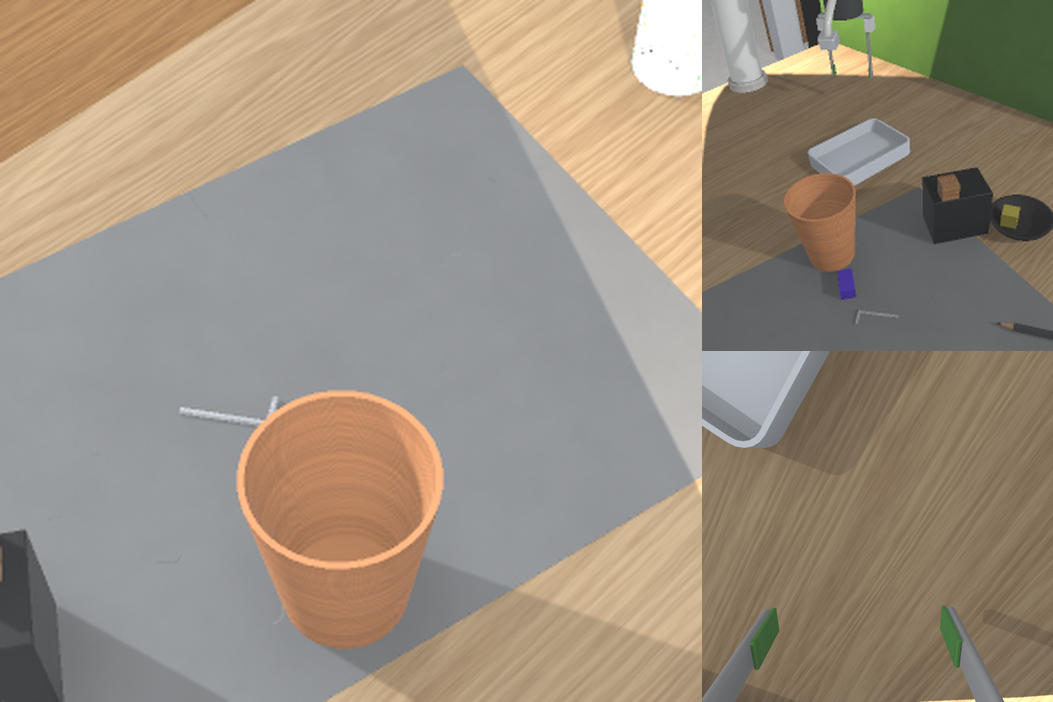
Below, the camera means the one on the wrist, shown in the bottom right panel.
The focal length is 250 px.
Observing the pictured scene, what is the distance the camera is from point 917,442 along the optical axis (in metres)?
0.159

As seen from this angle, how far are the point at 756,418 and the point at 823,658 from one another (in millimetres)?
190

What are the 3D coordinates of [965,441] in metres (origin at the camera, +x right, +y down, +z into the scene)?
(0.056, -0.055, 0.159)

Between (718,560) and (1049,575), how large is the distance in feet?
0.816

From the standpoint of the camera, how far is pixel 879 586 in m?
0.190

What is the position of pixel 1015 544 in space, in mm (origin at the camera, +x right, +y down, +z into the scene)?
(101, 14, 182)

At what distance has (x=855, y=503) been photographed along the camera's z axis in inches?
6.67

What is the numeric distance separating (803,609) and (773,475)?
0.105 meters

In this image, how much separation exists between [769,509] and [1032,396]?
183 millimetres

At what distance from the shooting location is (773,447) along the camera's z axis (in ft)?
0.515

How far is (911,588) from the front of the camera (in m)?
0.191

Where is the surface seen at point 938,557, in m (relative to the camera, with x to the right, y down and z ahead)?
(0.045, 0.023, 0.184)

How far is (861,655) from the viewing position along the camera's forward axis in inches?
8.25

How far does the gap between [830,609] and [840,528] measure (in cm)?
6.9

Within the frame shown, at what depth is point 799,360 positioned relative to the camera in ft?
0.394

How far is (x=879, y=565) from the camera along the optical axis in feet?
0.605

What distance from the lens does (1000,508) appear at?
173 mm

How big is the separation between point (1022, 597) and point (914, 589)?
86mm
